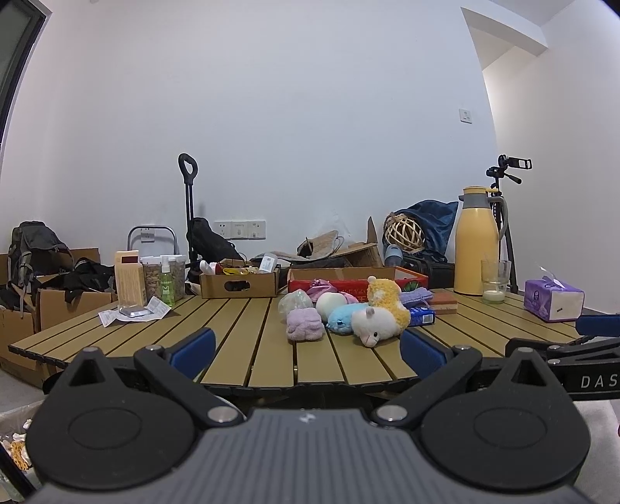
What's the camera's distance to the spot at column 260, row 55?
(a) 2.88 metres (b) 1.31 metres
b
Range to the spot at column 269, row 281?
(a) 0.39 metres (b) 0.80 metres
b
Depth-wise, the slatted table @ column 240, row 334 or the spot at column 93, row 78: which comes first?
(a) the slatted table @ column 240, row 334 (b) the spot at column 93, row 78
a
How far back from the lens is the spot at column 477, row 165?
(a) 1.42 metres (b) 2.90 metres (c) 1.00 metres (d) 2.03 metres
a
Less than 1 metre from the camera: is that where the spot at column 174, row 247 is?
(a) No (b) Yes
a
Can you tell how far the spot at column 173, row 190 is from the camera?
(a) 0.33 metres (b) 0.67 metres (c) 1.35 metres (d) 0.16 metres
c
